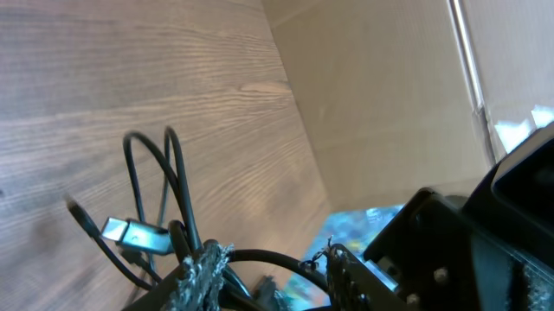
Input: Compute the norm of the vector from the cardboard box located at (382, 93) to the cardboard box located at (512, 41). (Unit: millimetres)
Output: 279
